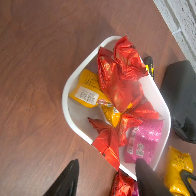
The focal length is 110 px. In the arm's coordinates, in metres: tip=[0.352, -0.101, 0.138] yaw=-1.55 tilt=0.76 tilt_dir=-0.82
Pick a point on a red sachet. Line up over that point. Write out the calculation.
Red sachet: pixel (106, 144)
Going straight down, the gripper lands at: (68, 131)
Error right in the image ≈ 0.030 m
Error up in the image ≈ -0.006 m
Image right, in the arm's axes = (cos(yaw), sin(yaw)) = (cos(-1.55), sin(-1.55)) = (0.021, -1.000)
Image up, in the arm's axes = (-sin(yaw), cos(yaw)) = (1.000, 0.021)
Move = error right * image right + error up * image up = 0.030 * (0.021, -1.000) + (-0.006) * (1.000, 0.021) = (-0.005, -0.030) m
New position = tip + move = (0.352, -0.101) + (-0.005, -0.030) = (0.347, -0.131) m
Length of the move = sqrt((-0.005)^2 + (-0.030)^2) = 0.030 m
Already lined up (within 0.02 m)? 0.030 >= 0.02, so no
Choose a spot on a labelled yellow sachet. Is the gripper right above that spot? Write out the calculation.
Labelled yellow sachet: pixel (86, 91)
Going straight down, the gripper lands at: (68, 131)
Error right in the image ≈ 0.018 m
Error up in the image ≈ 0.064 m
Image right, in the arm's axes = (cos(yaw), sin(yaw)) = (cos(-1.55), sin(-1.55)) = (0.021, -1.000)
Image up, in the arm's axes = (-sin(yaw), cos(yaw)) = (1.000, 0.021)
Move = error right * image right + error up * image up = 0.018 * (0.021, -1.000) + 0.064 * (1.000, 0.021) = (0.064, -0.017) m
New position = tip + move = (0.352, -0.101) + (0.064, -0.017) = (0.416, -0.118) m
Length of the move = sqrt(0.064^2 + (-0.017)^2) = 0.066 m
Lined up (within 0.02 m)? 0.066 >= 0.02, so no
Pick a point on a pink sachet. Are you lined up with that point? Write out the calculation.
Pink sachet: pixel (145, 139)
Going straight down, the gripper lands at: (68, 131)
Error right in the image ≈ 0.151 m
Error up in the image ≈ -0.029 m
Image right, in the arm's axes = (cos(yaw), sin(yaw)) = (cos(-1.55), sin(-1.55)) = (0.021, -1.000)
Image up, in the arm's axes = (-sin(yaw), cos(yaw)) = (1.000, 0.021)
Move = error right * image right + error up * image up = 0.151 * (0.021, -1.000) + (-0.029) * (1.000, 0.021) = (-0.026, -0.152) m
New position = tip + move = (0.352, -0.101) + (-0.026, -0.152) = (0.326, -0.253) m
Length of the move = sqrt((-0.026)^2 + (-0.152)^2) = 0.154 m
Lined up (within 0.02 m)? 0.154 >= 0.02, so no
